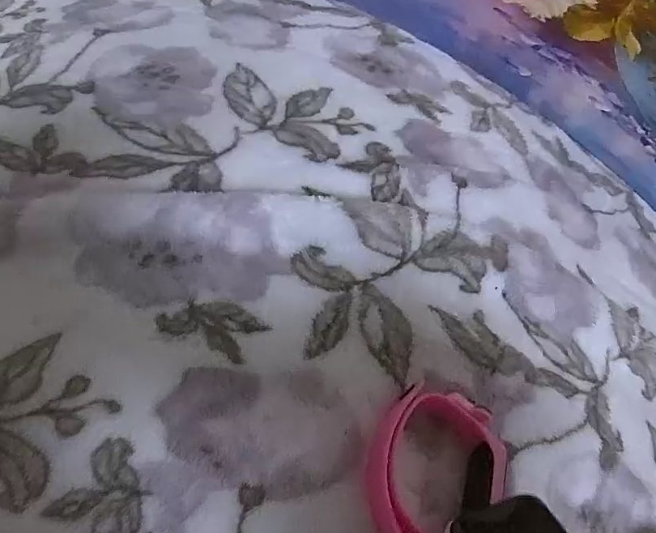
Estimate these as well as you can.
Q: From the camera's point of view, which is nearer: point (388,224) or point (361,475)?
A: Point (361,475)
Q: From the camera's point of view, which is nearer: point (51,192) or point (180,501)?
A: Point (180,501)
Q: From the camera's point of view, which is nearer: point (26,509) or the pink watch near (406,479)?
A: Point (26,509)
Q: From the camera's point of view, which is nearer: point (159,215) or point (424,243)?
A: Point (159,215)
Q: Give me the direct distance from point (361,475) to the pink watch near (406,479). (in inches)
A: 0.7 in
